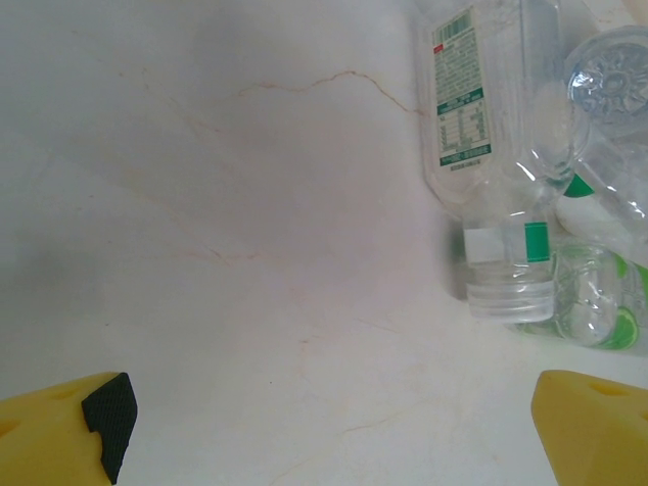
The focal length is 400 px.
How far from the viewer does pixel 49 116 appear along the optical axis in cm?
12.2

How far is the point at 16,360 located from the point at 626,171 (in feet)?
1.016

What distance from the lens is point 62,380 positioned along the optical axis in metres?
0.119

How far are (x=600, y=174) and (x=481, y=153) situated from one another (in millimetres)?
113

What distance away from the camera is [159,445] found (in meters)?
0.132

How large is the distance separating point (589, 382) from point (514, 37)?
16.0 cm

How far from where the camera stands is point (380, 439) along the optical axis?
0.183 m

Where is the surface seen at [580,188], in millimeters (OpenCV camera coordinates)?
(159, -34, 247)

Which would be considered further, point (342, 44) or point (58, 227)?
point (342, 44)

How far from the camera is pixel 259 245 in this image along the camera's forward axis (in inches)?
6.19

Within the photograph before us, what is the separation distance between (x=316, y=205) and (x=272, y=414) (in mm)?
86

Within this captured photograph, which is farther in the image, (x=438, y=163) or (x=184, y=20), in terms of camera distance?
(x=438, y=163)

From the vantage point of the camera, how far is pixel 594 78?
25.3 centimetres

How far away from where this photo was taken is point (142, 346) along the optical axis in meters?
0.132

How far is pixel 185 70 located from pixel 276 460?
0.151m

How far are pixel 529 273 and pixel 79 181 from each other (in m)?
0.188

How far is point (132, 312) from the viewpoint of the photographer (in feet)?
0.429

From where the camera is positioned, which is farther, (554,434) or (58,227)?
(58,227)

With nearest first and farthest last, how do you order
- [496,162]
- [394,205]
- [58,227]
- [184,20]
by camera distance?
[58,227], [184,20], [496,162], [394,205]

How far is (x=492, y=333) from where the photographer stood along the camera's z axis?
0.235 metres

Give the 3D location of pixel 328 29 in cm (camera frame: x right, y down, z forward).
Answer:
(0.2, -10.0, 18.6)

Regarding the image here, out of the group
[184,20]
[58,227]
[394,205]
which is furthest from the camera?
[394,205]

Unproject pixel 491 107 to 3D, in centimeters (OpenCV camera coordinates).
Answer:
(7.4, -6.0, 17.7)
